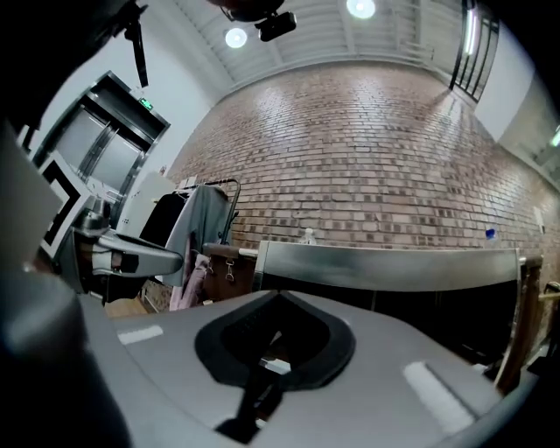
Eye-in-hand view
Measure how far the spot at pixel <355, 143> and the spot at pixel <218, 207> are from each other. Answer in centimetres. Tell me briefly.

About 109.5 cm apart.

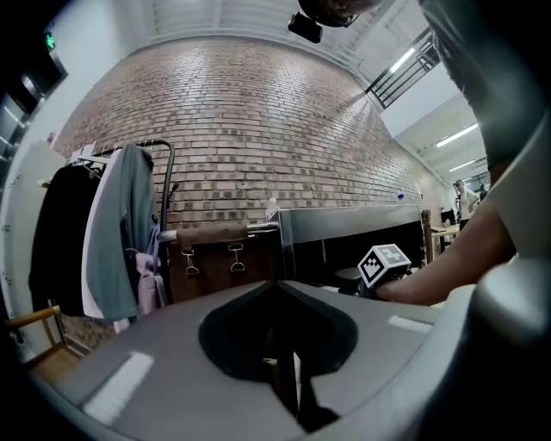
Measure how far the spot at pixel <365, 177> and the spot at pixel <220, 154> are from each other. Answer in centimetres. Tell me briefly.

About 129.2 cm apart.

